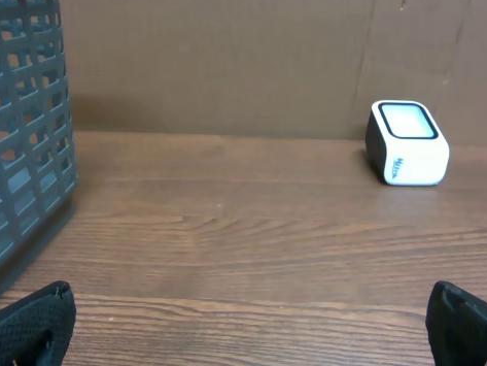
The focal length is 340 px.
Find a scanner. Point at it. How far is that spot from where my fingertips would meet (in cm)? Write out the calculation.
Where the fingertips would meet: pixel (242, 300), depth ≈ 9.5 cm
Scanner: pixel (409, 144), depth ≈ 45.8 cm
Forward = object depth - fingertip depth = 45.8 - 9.5 = 36.3 cm
Right of the fingertips ≈ 22.6 cm
Down from the fingertips ≈ -8.4 cm
Total distance = √(forward² + right² + down²) = √(36.3² + 22.6² + (-8.4)²) = 43.6 cm
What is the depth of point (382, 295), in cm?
31.2
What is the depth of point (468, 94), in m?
0.573
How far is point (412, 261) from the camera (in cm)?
35.0
